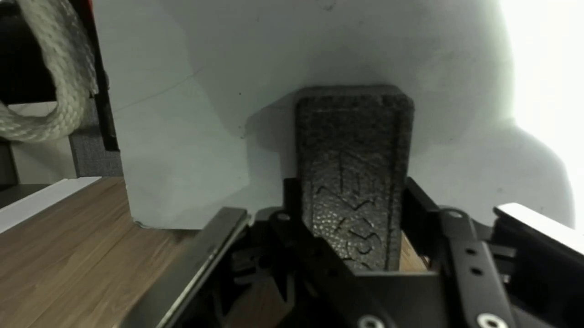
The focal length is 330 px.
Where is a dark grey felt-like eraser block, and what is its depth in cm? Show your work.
Pixel: (353, 119)
Opposite edges: (299, 178), (405, 178)
Size in pixels = 405 - 299 = 106 px
Actual size ≈ 4.6 cm
Depth = focal length * actual size / size in pixels = 330 * 4.6 / 106 = 14.3 cm
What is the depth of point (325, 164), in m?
0.146
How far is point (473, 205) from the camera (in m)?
0.175
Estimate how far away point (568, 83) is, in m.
0.156
